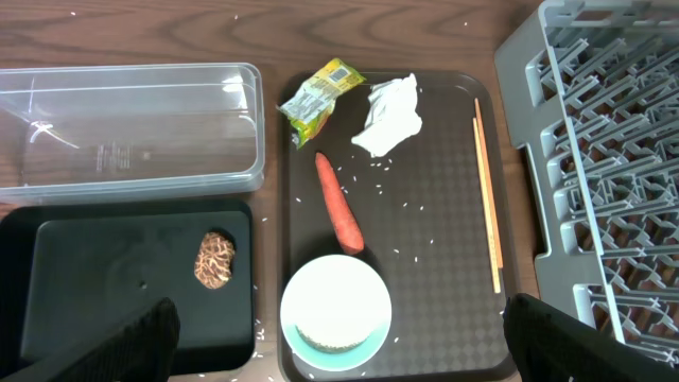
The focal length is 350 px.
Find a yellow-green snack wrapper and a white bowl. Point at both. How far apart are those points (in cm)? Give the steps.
Yellow-green snack wrapper: at (317, 98), depth ≈ 43.1 cm
White bowl: at (334, 297), depth ≈ 39.9 cm
Gap in the image plane ≈ 24.1 cm
Depth gap = 43.1 - 39.9 = 3.2 cm
Distance = √(gap in the image plane² + depth gap²) = √(24.1² + 3.2²) = 24.3 cm
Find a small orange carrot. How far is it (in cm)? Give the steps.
Position in the image: (340, 202)
Edges: (315, 156), (357, 253)
Span in the image = √((357 - 315)² + (253 - 156)²) = 106 px
Real span ≈ 13.5 cm
Depth = focal length × real span / span in the image = 350 × 13.5 / 106 = 44.6 cm
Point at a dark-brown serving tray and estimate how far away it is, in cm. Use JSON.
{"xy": [435, 308], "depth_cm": 42.5}
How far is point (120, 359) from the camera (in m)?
0.071
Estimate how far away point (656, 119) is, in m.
0.517
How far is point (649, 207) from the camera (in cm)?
45.7
